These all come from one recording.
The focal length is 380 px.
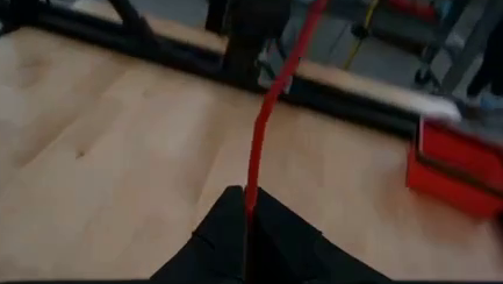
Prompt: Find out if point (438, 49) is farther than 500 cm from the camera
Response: No

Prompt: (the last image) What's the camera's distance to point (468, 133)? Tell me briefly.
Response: 53 cm or so.

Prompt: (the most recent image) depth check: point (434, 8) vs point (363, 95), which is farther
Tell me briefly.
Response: point (434, 8)

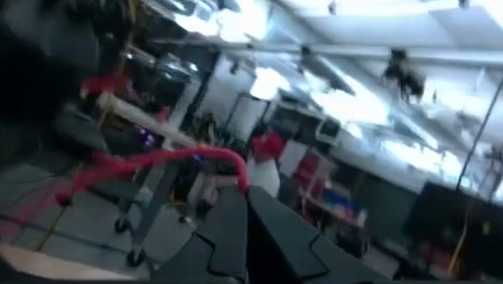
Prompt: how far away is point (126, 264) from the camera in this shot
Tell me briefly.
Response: 243 cm, roughly.

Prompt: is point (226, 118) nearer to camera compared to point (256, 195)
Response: No

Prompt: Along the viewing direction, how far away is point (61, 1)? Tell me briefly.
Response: It's about 24 cm away.

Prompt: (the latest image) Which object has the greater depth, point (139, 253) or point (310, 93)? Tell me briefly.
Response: Point (310, 93) is the more distant one.

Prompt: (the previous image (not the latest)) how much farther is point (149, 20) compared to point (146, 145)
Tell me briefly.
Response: 26 cm more distance.

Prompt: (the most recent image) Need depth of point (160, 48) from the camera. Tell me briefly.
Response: I'd say 473 cm.

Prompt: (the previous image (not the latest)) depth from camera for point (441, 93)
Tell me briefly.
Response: 253 cm, roughly.

